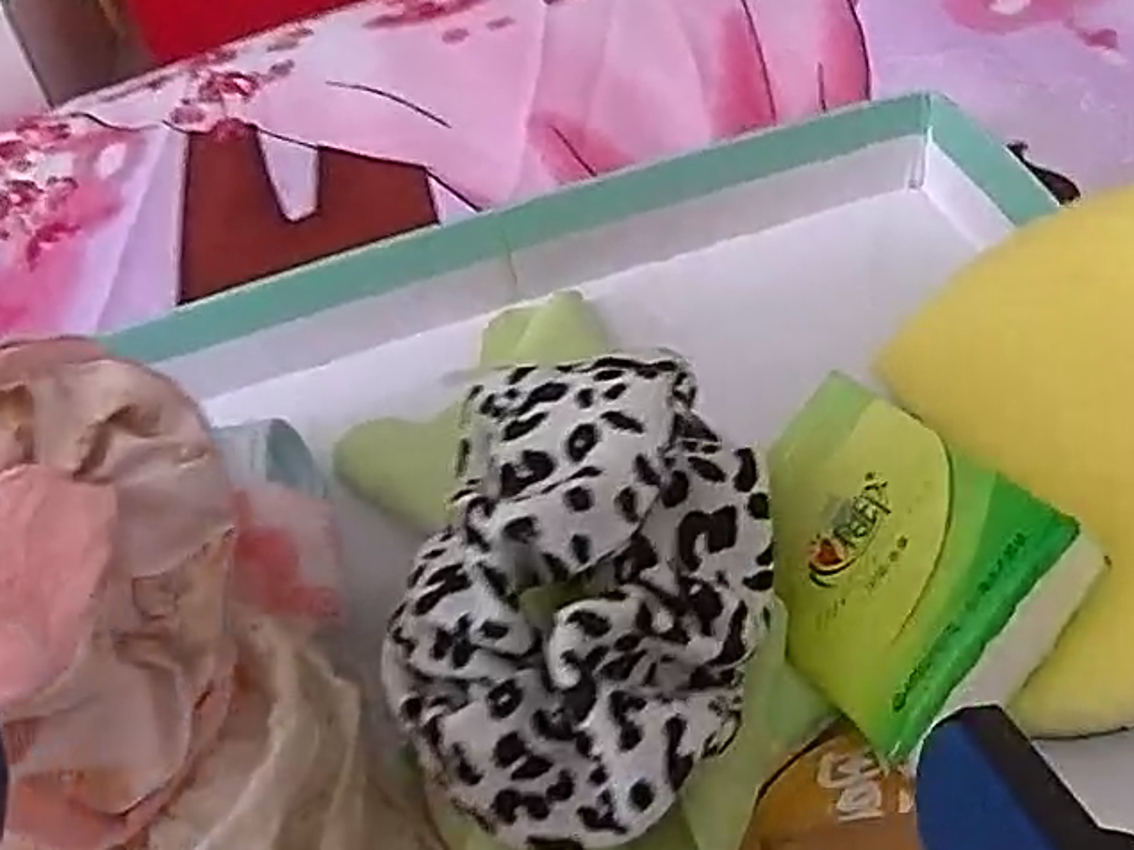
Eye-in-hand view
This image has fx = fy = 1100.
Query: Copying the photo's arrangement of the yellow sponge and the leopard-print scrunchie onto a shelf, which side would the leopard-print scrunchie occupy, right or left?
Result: left
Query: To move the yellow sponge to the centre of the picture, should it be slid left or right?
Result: left
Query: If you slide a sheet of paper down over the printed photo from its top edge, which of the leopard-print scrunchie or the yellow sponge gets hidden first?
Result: the yellow sponge
